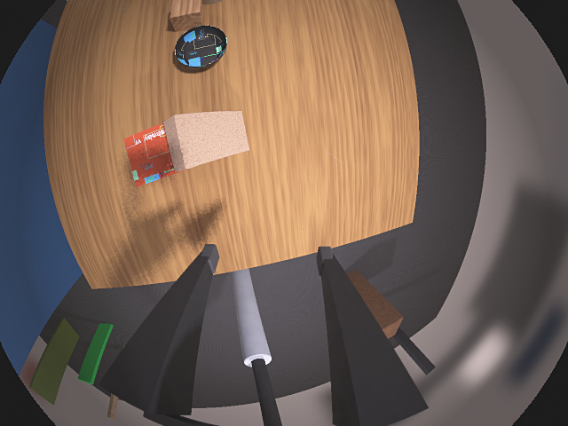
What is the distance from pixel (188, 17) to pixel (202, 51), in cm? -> 7 cm
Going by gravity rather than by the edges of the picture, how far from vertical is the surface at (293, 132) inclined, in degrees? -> 90 deg
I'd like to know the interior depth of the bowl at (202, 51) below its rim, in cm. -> 3 cm
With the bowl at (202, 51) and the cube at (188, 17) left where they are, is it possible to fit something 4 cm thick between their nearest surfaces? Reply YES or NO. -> NO
